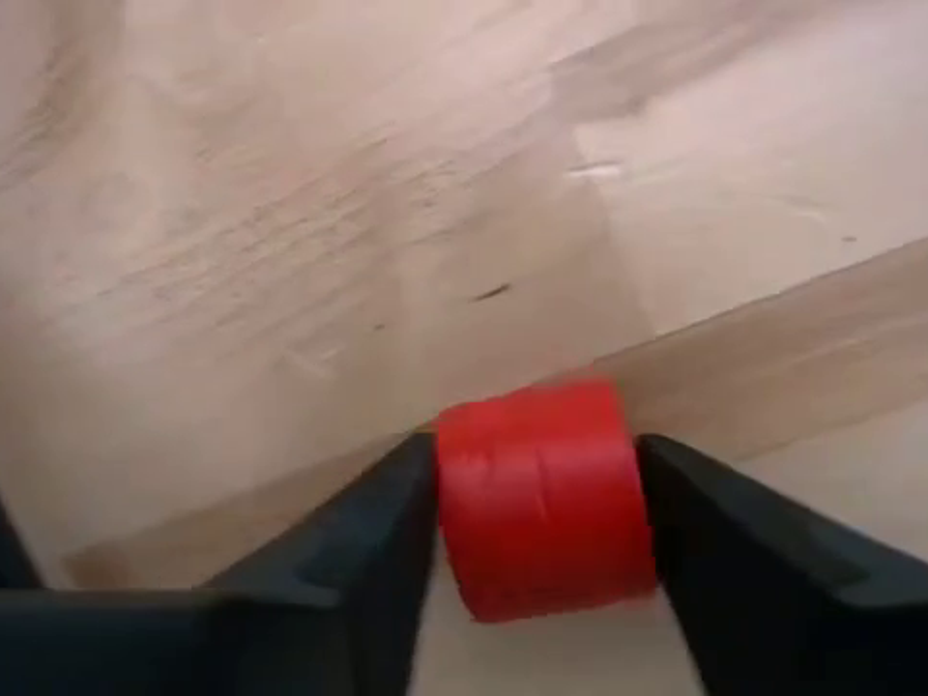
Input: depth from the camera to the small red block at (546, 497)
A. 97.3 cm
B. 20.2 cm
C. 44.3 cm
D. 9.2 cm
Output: D
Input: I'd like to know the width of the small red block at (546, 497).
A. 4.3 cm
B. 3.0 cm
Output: B
